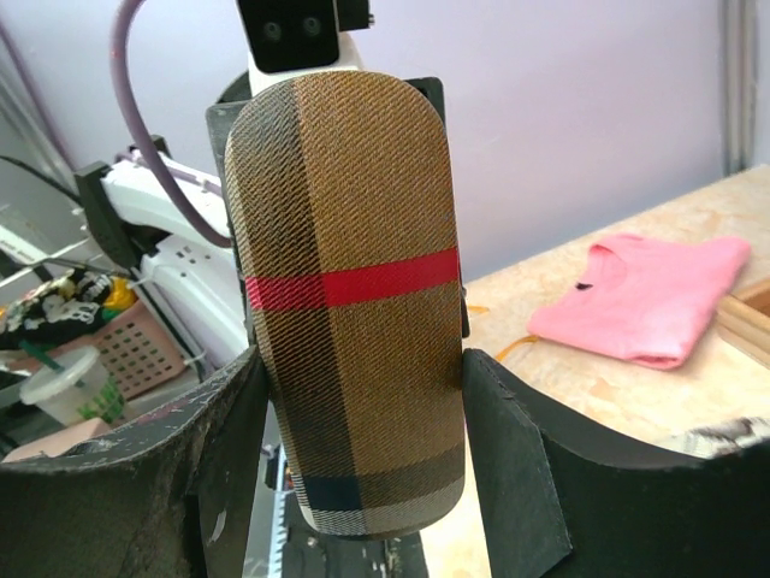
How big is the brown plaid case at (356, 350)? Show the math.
Real size ≈ 13.5 cm
Opposite edges: (327, 72), (376, 538)
Size in the image = sqrt((376 - 327)^2 + (538 - 72)^2) = 469 px
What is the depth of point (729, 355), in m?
0.508
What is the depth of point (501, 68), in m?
0.718
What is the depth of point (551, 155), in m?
0.792
